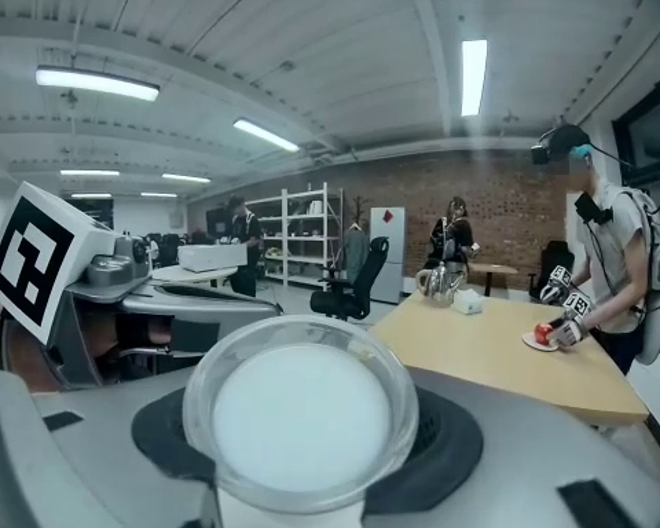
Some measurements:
Depth comparison between pixel (186,197) and pixel (490,180): which is farther? Answer: pixel (186,197)
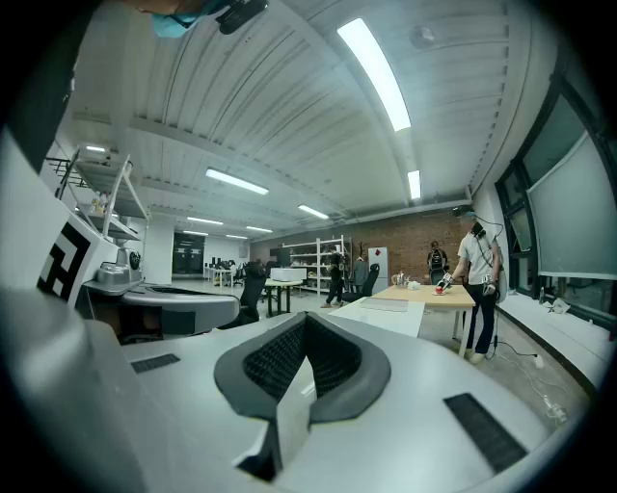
Depth comparison between pixel (250,255) and pixel (280,157): which is farther? Answer: pixel (250,255)
